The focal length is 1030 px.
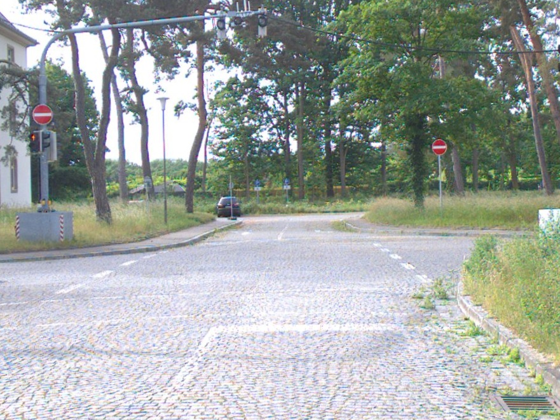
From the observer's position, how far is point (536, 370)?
890 cm

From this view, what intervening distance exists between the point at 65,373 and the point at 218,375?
57.8 inches

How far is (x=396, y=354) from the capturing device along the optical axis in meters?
9.80

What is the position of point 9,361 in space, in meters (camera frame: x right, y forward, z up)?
(-2.66, 10.34, -1.43)

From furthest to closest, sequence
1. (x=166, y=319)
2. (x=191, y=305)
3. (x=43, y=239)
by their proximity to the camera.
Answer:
(x=43, y=239), (x=191, y=305), (x=166, y=319)

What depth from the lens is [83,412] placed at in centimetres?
743

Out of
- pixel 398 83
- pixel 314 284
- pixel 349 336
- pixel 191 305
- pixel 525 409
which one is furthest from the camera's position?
pixel 398 83

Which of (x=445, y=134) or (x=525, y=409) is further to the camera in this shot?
(x=445, y=134)

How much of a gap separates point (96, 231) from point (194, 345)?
27.7m

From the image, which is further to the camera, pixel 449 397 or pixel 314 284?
pixel 314 284

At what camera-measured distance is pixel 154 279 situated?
19555 millimetres

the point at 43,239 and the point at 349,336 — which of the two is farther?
the point at 43,239

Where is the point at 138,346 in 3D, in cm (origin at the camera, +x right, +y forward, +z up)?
(-146, 1077, -135)

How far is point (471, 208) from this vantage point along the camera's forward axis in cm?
3936

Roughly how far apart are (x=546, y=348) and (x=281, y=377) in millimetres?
2514

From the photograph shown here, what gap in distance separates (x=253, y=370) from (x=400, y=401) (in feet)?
5.75

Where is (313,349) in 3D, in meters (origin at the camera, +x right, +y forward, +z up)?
(0.33, 10.08, -1.31)

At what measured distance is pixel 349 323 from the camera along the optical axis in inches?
473

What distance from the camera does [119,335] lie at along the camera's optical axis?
11668 millimetres

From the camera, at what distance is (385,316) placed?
12.8 meters

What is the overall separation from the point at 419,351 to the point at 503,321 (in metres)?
1.72

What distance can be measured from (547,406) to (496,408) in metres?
0.50

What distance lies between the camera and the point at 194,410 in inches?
288
